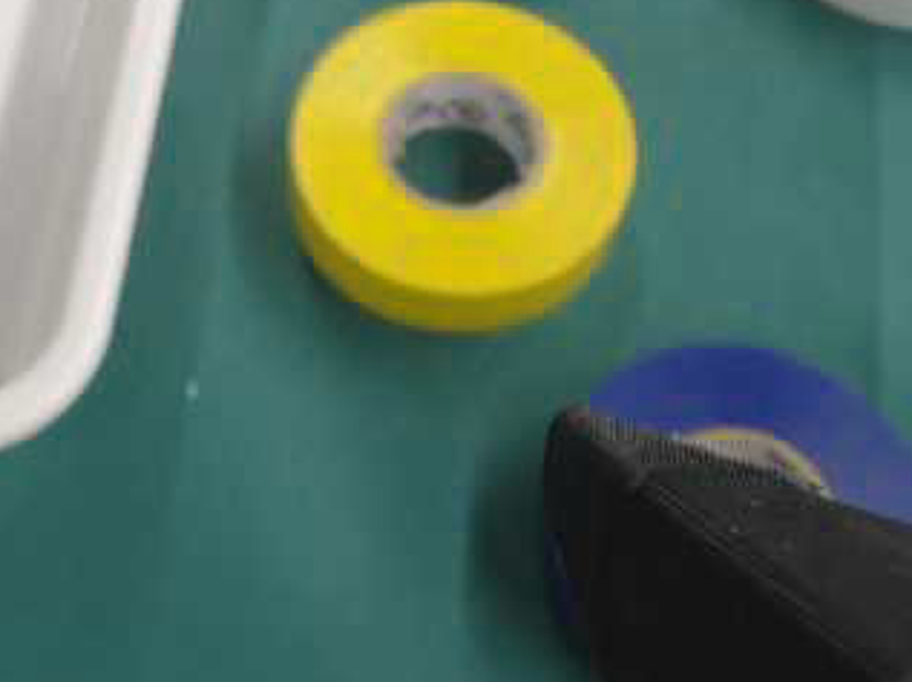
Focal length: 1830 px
The yellow roll: how wide, in mm? 73
